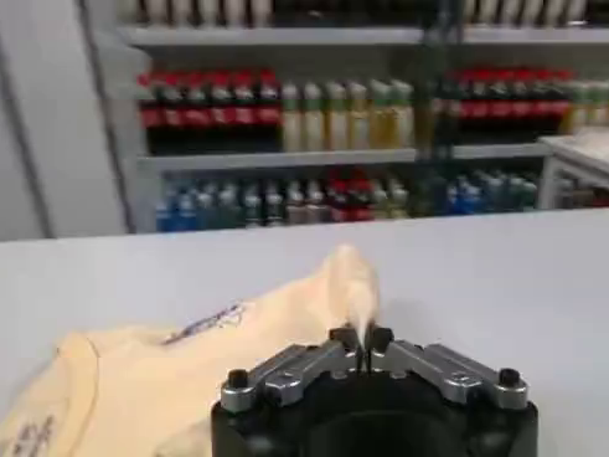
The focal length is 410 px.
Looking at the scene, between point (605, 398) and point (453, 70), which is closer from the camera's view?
point (605, 398)

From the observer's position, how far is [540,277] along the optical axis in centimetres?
44.1

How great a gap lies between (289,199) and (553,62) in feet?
3.889

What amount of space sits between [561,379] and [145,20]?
1.327m

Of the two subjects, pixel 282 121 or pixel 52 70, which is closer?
pixel 282 121

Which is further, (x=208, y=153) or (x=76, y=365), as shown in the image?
(x=208, y=153)

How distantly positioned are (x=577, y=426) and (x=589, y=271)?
25.3 cm

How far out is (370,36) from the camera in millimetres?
1221

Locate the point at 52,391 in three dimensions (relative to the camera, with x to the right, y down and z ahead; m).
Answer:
(-0.179, 0.116, 0.303)

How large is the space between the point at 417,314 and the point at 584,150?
93.4 centimetres

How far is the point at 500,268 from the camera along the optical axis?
0.461 metres

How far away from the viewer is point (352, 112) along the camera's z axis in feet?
4.283

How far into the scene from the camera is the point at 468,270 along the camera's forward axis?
1.512 feet

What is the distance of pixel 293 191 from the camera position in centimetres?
143.2

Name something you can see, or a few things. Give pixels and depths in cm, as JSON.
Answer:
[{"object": "T-shirt", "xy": [161, 371], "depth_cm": 30.2}]

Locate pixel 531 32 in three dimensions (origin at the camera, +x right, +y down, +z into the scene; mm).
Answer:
(718, -618, 1241)

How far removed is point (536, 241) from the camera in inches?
20.56

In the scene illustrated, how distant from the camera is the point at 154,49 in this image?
1.470m
